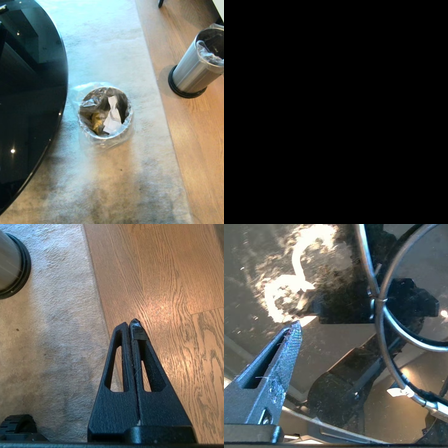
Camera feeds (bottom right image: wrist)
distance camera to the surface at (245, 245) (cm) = 13.0
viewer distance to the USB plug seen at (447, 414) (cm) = 16.3
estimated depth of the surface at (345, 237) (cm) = 12.2
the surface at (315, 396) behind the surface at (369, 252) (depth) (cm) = 5.9
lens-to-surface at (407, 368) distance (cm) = 15.7
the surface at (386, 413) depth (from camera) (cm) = 18.2
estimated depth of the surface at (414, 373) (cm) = 15.8
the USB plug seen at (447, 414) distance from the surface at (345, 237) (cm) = 15.9
